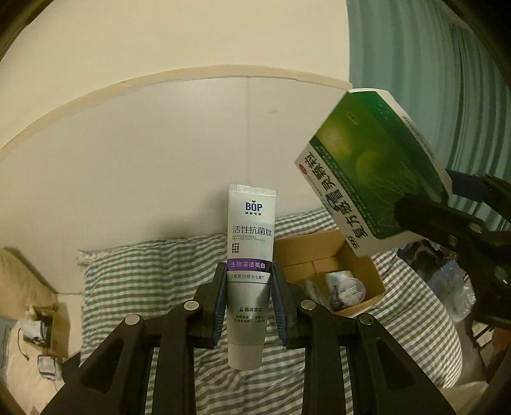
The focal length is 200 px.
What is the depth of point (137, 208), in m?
0.443
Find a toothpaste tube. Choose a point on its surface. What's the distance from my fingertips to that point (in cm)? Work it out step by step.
Where the fingertips would meet: at (248, 269), depth: about 13.1 cm
Toothpaste tube: at (250, 255), depth: about 10.3 cm
Forward = object depth - fingertip depth = 10.3 - 13.1 = -2.8 cm
Right of the fingertips: about 0.1 cm
Down from the fingertips: about -1.5 cm
Distance = sqrt(forward^2 + right^2 + down^2) = sqrt((-2.8)^2 + 0.1^2 + (-1.5)^2) = 3.2 cm
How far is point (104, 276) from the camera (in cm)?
37.1
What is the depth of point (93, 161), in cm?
33.5
